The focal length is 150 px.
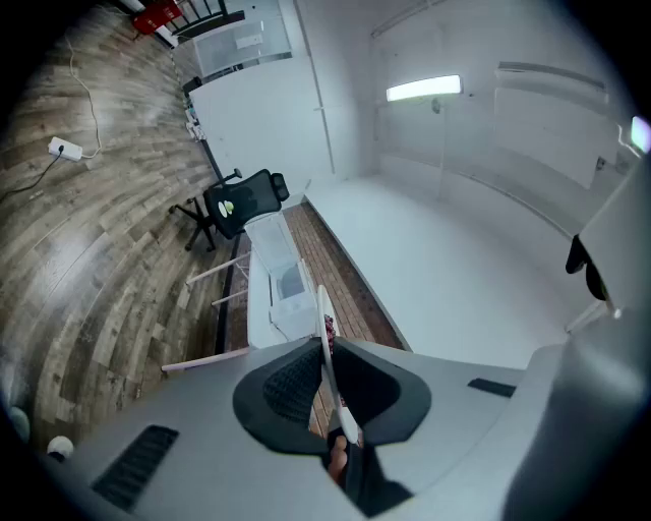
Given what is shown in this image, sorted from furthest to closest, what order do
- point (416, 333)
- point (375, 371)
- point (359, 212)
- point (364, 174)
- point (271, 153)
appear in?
point (364, 174) → point (271, 153) → point (359, 212) → point (416, 333) → point (375, 371)

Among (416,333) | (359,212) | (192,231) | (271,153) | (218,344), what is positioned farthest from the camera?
(271,153)

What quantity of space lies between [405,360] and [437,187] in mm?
2735

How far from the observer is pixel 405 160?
2.363 m

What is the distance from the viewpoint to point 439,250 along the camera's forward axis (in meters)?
1.210

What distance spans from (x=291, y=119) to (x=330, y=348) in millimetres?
3360

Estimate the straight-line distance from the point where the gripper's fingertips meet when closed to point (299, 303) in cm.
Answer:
68.0

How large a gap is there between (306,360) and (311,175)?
11.139 ft

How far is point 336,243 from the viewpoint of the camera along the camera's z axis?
1816mm

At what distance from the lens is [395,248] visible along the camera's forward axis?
1359 millimetres

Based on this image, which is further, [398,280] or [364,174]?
[364,174]

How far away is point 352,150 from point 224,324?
368.0 centimetres

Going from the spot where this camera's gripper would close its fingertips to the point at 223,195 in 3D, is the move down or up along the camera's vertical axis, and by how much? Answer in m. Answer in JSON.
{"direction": "up", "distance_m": 0.694}

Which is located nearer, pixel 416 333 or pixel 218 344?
pixel 416 333

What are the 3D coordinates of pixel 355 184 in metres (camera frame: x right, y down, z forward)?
(0.643, -1.592, 2.987)

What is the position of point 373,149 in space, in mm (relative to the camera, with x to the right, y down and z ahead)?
(1100, -2506, 2912)

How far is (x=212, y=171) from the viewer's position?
2040mm

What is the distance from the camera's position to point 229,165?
226.0 cm

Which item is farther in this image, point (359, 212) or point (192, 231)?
point (359, 212)

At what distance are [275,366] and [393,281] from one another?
1174 millimetres

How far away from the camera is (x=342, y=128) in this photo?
2.487m

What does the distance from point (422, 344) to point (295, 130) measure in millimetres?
3441

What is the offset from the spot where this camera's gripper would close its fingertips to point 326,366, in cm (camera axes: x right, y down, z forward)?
(-0.7, 2.1, -1.5)

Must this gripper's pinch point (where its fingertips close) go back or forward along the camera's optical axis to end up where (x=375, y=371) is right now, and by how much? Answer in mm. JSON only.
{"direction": "back", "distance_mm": 48}

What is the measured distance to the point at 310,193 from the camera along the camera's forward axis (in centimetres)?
301.3

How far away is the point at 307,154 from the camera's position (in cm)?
263.3

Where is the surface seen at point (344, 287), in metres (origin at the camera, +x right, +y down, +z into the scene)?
(0.171, 0.236, 1.323)
